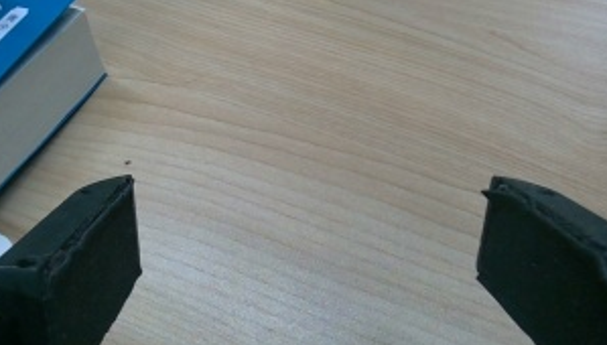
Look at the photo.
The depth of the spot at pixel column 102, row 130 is 18.7 centimetres.
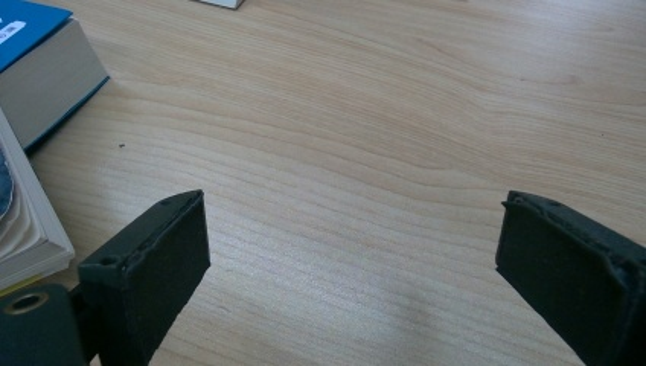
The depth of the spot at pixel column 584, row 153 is 17.1 centimetres.
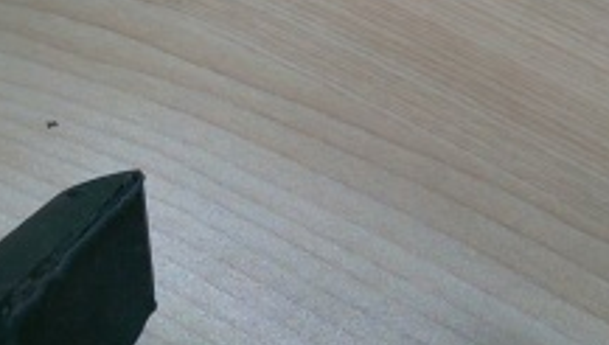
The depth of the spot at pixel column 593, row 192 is 14.6 centimetres.
